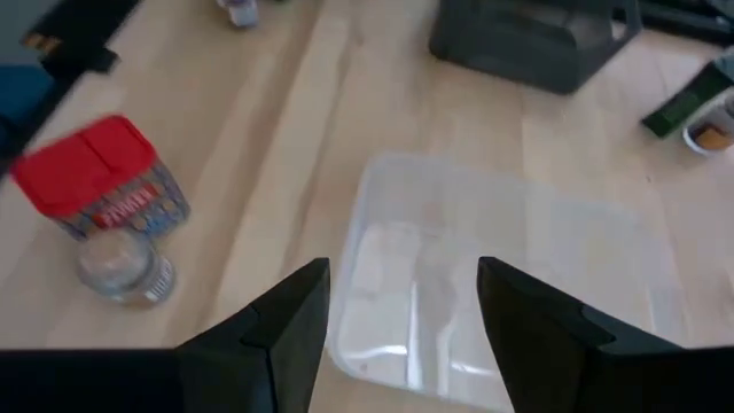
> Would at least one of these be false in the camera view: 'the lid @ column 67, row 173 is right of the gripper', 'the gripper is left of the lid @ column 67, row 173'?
Yes
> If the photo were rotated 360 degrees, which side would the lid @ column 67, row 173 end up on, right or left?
Left
